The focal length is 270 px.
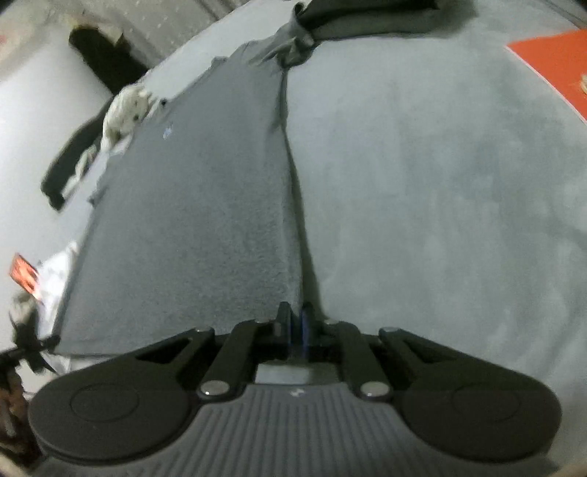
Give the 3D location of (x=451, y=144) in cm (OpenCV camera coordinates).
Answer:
(10.9, -7.0, 16.0)

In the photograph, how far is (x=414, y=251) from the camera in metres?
0.15

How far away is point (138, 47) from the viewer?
168.8cm

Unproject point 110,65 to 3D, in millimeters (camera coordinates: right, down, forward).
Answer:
(-1650, -1582, 1581)

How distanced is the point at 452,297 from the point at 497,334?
0.03 m

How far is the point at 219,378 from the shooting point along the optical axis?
6.2 cm

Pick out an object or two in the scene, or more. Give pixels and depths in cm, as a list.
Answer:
- bed [440,183]: 15.4 cm

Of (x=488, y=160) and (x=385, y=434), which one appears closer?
(x=385, y=434)

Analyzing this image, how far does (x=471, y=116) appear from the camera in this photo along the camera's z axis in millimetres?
159

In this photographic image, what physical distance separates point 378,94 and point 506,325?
0.22 m

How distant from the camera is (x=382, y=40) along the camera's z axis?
26.7cm

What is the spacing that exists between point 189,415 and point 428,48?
35.2 centimetres

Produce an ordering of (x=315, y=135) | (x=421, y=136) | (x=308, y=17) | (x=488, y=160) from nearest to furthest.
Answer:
(x=488, y=160) → (x=421, y=136) → (x=315, y=135) → (x=308, y=17)

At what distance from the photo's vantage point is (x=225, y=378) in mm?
63

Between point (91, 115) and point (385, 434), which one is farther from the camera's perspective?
point (91, 115)

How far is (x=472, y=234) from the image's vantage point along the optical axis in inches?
5.13

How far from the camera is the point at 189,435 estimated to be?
0.128 ft

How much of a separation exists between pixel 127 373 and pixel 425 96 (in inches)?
10.45
